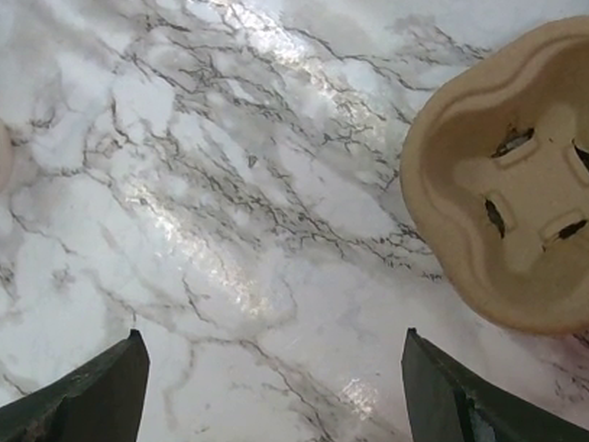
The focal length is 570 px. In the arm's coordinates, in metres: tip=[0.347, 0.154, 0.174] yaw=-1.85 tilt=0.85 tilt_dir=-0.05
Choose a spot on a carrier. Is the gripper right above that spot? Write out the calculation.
Carrier: at (568, 174)
Going straight down, the gripper lands at: (360, 299)
Offset right in the image ≈ 0.096 m
Offset up in the image ≈ 0.059 m
Image right, in the arm's axes = (cos(yaw), sin(yaw)) = (cos(-1.85), sin(-1.85)) = (-0.276, -0.961)
Image up, in the arm's axes = (-sin(yaw), cos(yaw)) = (0.961, -0.276)
Move = offset right × image right + offset up × image up = 0.096 × (-0.276, -0.961) + 0.059 × (0.961, -0.276) = (0.030, -0.109) m
Target = tip + move = (0.347, 0.154) + (0.030, -0.109) = (0.377, 0.045) m
Length of the move = √(0.030² + (-0.109)²) = 0.113 m
Lined up (within 0.02 m)? 0.113 ≥ 0.02, so no
